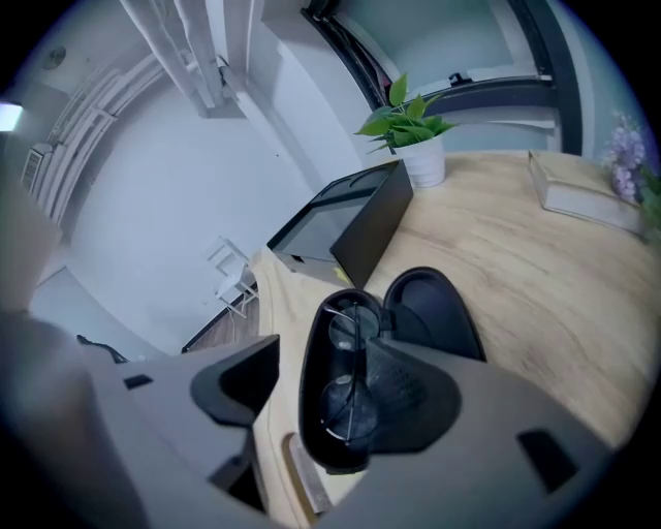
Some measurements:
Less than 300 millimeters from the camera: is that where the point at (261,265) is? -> No
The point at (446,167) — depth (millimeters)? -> In camera coordinates, the point at (446,167) has a depth of 297 millimeters.
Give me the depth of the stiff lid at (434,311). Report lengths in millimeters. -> The z-distance from the camera to the stiff lid at (434,311) is 115 millimeters.
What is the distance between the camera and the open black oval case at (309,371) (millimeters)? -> From the look of it, the open black oval case at (309,371) is 122 millimeters from the camera.
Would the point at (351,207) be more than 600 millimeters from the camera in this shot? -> No
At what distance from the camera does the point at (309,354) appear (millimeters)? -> The camera sees the point at (309,354) at a depth of 131 millimeters.
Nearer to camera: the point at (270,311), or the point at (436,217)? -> Comparing how far the point at (270,311) and the point at (436,217) are from the camera, the nearer is the point at (436,217).
